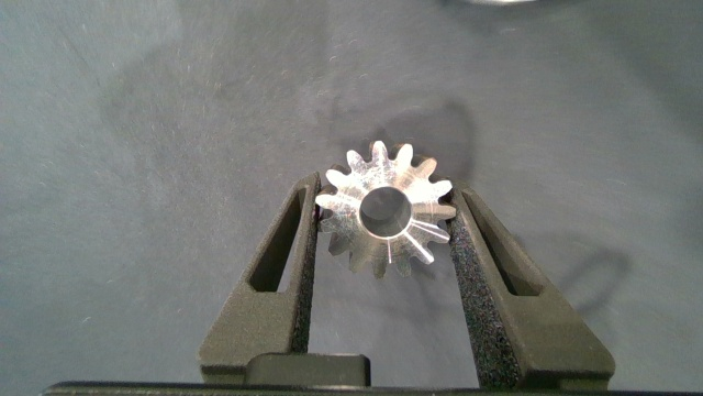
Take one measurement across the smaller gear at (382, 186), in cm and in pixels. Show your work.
Actual size ≈ 3.7 cm
Edges: (377, 141), (392, 263)
Size in pixels = sqrt((392 - 377)^2 + (263 - 141)^2) = 123 px
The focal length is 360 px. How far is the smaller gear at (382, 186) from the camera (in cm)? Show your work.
Distance = focal length * actual size / size in pixels = 360 * 3.7 / 123 = 10.8 cm
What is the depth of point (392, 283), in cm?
17.5
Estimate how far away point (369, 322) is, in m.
0.179
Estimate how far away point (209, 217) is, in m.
0.176
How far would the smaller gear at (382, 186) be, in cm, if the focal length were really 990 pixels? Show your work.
Distance = focal length * actual size / size in pixels = 990 * 3.7 / 123 = 29.8 cm
